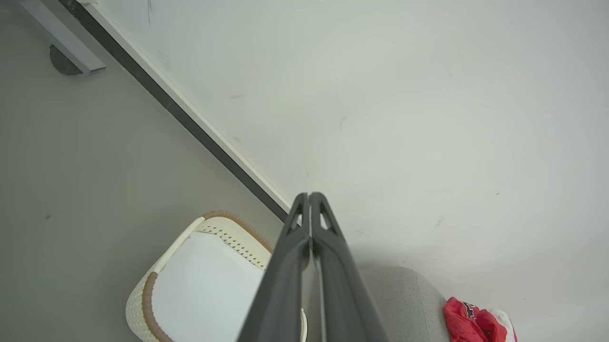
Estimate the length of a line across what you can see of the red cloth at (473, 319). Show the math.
Actual size ≈ 13.9 cm
Edges: (445, 319), (508, 319)
Apparent size = 508 − 445 = 63 px
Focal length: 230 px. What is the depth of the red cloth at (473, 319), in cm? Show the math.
Depth = focal length × actual size ÷ apparent size = 230 × 13.9 ÷ 63 = 50.7 cm
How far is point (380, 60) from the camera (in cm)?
49.3
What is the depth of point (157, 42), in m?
0.550
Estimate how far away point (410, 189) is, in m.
0.659
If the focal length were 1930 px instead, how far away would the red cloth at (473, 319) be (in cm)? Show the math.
Depth = focal length × actual size ÷ apparent size = 1930 × 13.9 ÷ 63 = 425.8 cm
